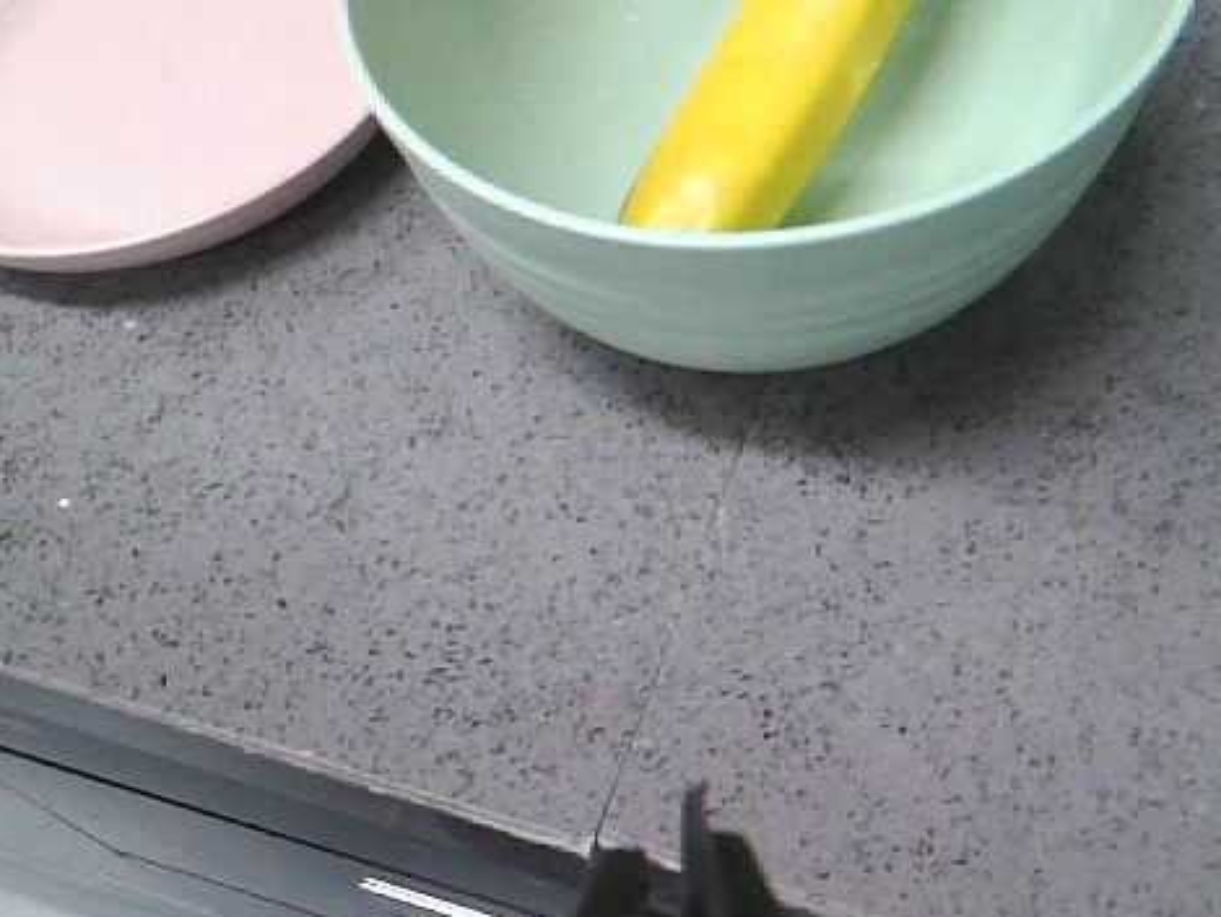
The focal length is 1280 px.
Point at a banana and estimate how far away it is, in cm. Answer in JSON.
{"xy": [783, 79], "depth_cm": 32.6}
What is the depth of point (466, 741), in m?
0.31
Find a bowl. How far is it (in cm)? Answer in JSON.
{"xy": [523, 110], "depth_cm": 36.2}
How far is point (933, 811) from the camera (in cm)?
29.1
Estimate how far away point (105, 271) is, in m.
0.40
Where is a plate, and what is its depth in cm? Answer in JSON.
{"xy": [63, 136], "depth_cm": 42.3}
